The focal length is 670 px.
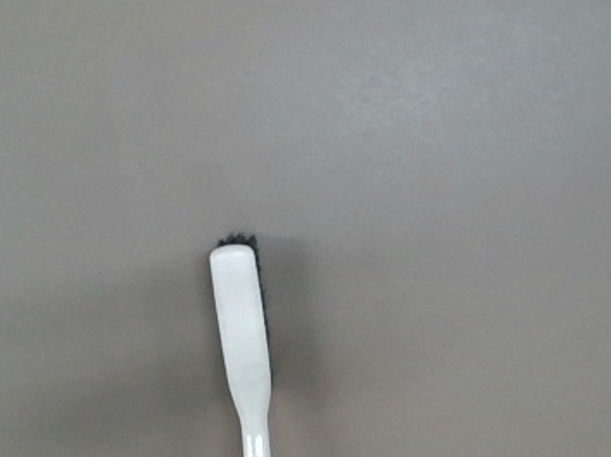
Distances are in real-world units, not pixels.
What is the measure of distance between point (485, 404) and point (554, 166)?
0.228 m

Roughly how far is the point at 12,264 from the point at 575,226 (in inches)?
20.26

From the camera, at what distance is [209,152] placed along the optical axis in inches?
23.69

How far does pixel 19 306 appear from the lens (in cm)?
62.4

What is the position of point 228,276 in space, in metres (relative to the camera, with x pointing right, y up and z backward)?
(-0.063, -0.040, -0.556)

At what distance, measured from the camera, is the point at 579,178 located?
59.1 cm

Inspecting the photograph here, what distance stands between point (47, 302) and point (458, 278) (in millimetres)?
379

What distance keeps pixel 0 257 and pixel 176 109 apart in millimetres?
213

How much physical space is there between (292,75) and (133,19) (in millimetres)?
146

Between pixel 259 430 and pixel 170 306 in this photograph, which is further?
pixel 170 306

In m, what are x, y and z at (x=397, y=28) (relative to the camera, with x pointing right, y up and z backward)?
(0.080, 0.173, -0.584)

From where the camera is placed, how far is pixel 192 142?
601 millimetres

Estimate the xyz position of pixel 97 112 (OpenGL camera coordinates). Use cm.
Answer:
(-18.4, 10.2, -60.2)

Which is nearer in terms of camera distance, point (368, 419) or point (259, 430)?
point (259, 430)

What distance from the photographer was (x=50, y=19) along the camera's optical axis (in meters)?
0.595

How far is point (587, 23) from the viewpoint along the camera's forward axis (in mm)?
576

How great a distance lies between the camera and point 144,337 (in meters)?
0.624

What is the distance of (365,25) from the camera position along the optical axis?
1.918 ft

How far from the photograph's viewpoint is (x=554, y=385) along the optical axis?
2.004ft

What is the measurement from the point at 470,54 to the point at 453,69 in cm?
2.0
